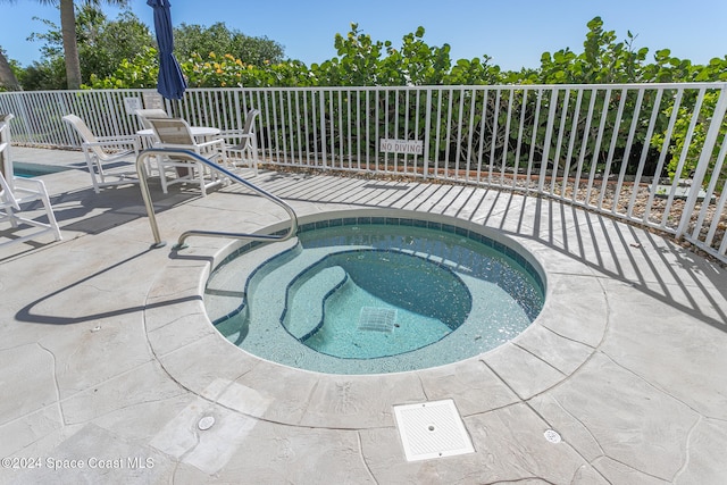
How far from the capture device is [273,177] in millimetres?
5773

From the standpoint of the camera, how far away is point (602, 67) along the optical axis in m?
5.26

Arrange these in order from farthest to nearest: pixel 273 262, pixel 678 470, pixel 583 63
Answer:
pixel 583 63 > pixel 273 262 > pixel 678 470

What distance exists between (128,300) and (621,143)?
21.0 ft

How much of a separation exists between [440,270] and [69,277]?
282 centimetres

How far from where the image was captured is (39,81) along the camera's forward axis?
18.5 meters

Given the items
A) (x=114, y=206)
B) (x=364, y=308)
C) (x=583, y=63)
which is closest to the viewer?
(x=364, y=308)

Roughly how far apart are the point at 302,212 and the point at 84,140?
301cm

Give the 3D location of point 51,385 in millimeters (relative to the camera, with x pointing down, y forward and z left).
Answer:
(671, 1783, 1461)

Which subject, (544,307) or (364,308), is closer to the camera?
(544,307)

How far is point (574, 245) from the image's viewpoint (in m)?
3.19

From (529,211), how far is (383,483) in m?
3.42

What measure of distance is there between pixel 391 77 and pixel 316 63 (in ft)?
4.46

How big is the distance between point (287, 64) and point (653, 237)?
6.18 meters

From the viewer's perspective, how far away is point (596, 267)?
282cm

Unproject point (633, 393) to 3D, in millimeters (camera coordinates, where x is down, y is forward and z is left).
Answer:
(673, 1696, -1202)

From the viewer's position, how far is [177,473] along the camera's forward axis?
1366 millimetres

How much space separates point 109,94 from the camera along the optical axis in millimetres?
7969

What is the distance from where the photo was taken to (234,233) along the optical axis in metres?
3.34

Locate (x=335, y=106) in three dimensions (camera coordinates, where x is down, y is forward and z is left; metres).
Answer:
(-2.41, 6.72, 0.49)

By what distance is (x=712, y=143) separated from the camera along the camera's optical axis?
295cm

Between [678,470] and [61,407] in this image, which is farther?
[61,407]
